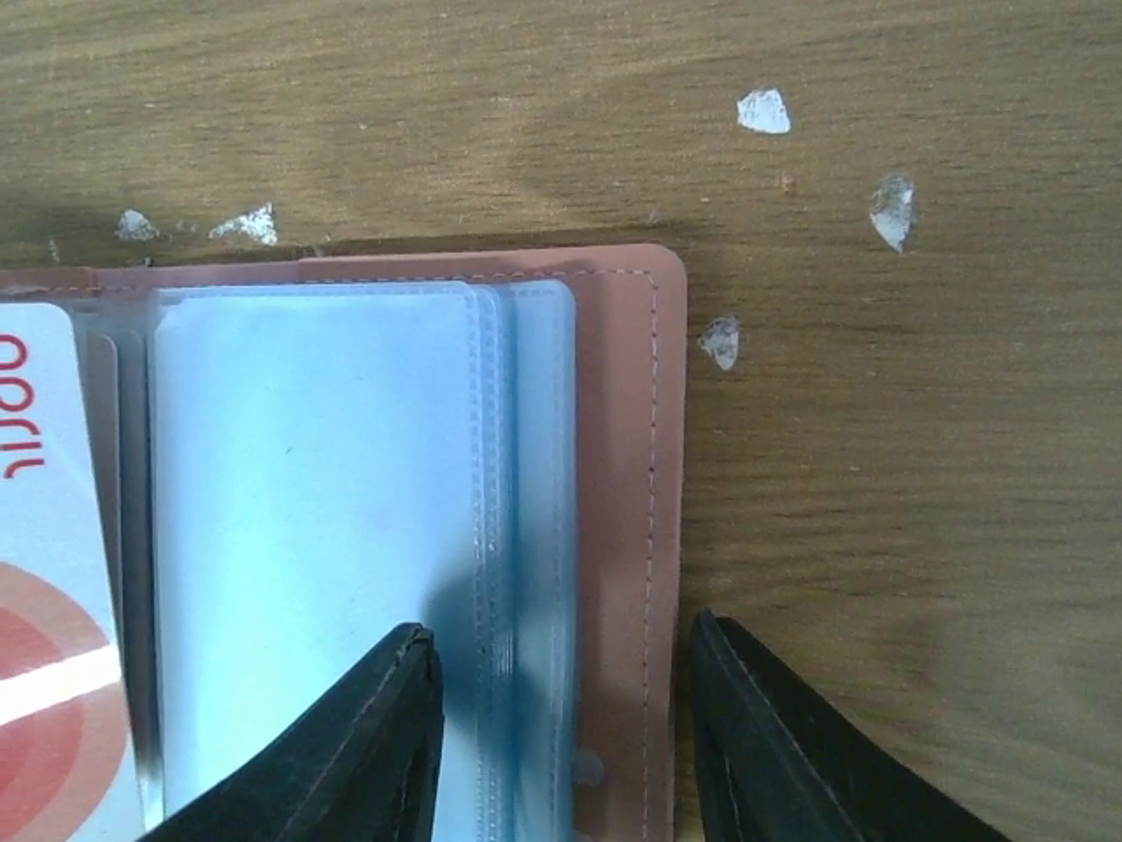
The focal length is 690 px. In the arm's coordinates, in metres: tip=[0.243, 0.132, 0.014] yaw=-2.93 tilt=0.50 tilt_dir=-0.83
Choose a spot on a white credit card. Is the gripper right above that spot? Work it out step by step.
White credit card: pixel (67, 770)
Going straight down, the gripper lands at: (567, 659)
Error right in the picture ≈ -0.069 m
Error up in the picture ≈ -0.016 m
Picture right, in the arm's axes = (cos(yaw), sin(yaw)) = (cos(-2.93), sin(-2.93)) = (-0.978, -0.210)
Picture up, in the arm's axes = (-sin(yaw), cos(yaw)) = (0.210, -0.978)
Move = error right × picture right + error up × picture up = -0.069 × (-0.978, -0.210) + (-0.016) × (0.210, -0.978) = (0.064, 0.030) m
Target = tip + move = (0.243, 0.132) + (0.064, 0.030) = (0.307, 0.162) m
Length of the move = √(0.064² + 0.030²) = 0.071 m
Lined up (within 0.02 m)? 0.071 ≥ 0.02, so no
